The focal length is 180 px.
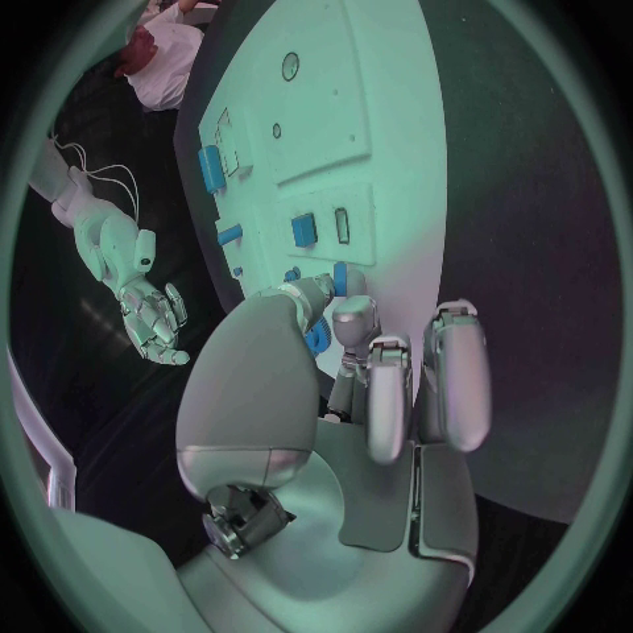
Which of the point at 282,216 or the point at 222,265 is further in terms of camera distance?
the point at 222,265

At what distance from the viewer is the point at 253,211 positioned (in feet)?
0.730

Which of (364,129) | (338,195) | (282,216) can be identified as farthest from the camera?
(282,216)

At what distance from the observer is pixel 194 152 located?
286mm

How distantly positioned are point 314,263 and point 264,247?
0.097 meters

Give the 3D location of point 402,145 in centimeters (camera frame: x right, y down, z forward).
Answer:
(5.2, -8.8, 8.7)

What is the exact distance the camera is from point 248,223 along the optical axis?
23.9cm

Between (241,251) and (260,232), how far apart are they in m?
0.070

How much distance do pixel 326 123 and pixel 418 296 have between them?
127 millimetres

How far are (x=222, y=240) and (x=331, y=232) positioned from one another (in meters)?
0.174

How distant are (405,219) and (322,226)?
0.072 metres

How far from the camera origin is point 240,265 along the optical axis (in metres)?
0.312

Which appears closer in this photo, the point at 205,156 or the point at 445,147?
the point at 445,147

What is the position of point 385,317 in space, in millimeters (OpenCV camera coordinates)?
(60, -1, 159)

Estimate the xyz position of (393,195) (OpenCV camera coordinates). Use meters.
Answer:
(0.051, -0.067, 0.107)

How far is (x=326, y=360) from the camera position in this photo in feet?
0.854

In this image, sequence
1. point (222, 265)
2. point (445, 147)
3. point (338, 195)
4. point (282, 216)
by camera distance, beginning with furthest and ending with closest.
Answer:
point (222, 265), point (282, 216), point (338, 195), point (445, 147)

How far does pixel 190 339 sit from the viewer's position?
3.342ft

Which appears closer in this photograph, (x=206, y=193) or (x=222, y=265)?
(x=206, y=193)

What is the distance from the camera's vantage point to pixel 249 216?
0.232 m

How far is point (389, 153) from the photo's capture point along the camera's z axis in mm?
95

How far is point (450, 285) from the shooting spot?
4.29 inches

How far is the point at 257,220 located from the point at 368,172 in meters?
0.168
